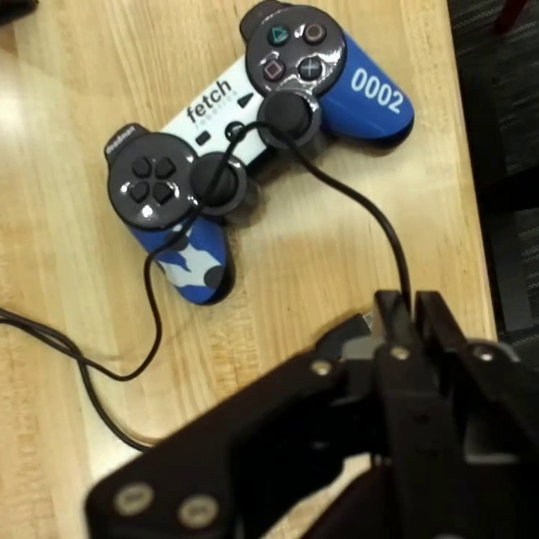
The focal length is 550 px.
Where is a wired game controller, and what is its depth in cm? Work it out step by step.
Location: (306, 84)
Edge pixels: (137, 240), (358, 47)
Span in the image = √((358 - 137)² + (240 - 47)²) = 293 px
True span ≈ 13.9 cm
Distance = focal length · true span / span in the image = 550 · 13.9 / 293 = 26.1 cm
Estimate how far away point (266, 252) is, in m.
0.306
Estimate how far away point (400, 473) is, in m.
0.082
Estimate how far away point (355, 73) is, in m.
0.257
